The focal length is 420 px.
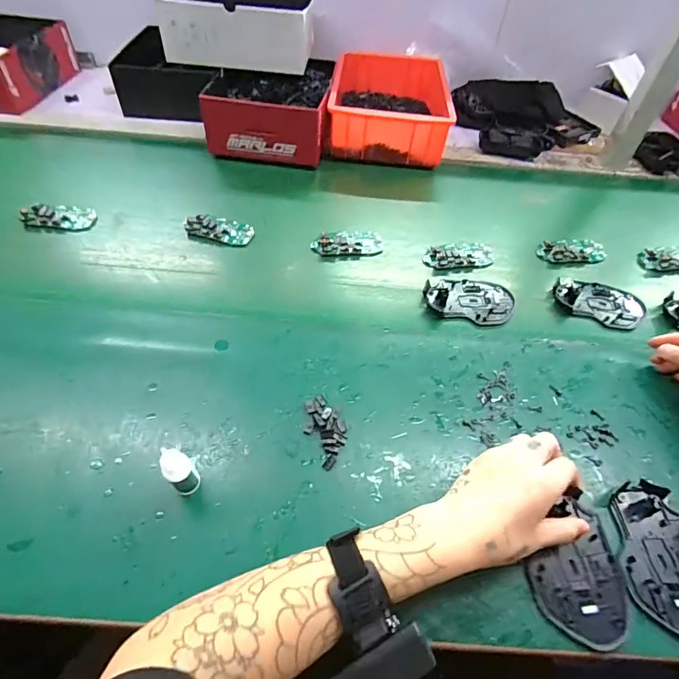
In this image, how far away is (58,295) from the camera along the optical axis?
1.629 ft

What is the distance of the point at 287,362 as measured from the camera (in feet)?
1.495

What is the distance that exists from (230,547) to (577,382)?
1.290 ft

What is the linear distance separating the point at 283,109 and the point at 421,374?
1.545 ft

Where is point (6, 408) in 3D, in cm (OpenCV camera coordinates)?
(-32.0, 6.7, 40.2)

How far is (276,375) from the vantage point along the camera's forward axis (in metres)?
0.446

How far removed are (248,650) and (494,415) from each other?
30.2cm

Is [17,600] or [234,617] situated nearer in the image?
[234,617]

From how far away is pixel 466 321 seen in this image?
1.679ft

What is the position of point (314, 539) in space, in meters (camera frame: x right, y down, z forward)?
(-0.021, 0.170, 0.356)

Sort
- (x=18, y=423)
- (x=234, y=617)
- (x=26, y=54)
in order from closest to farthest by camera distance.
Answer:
(x=234, y=617) → (x=18, y=423) → (x=26, y=54)

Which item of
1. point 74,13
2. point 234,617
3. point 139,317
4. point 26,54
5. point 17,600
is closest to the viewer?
point 234,617

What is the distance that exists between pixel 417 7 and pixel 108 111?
0.801m

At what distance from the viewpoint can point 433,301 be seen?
0.527 m

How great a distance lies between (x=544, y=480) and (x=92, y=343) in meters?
0.460

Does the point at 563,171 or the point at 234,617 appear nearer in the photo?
the point at 234,617

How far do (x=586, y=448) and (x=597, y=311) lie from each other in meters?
0.210

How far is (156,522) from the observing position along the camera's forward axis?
13.91 inches

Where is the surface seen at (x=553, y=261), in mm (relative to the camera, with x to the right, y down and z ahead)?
(305, -112, 598)

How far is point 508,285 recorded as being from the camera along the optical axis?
1.860 feet

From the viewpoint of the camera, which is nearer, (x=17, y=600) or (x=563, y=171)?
(x=17, y=600)

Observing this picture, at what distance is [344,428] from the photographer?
0.411 metres

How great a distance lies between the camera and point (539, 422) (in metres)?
0.432
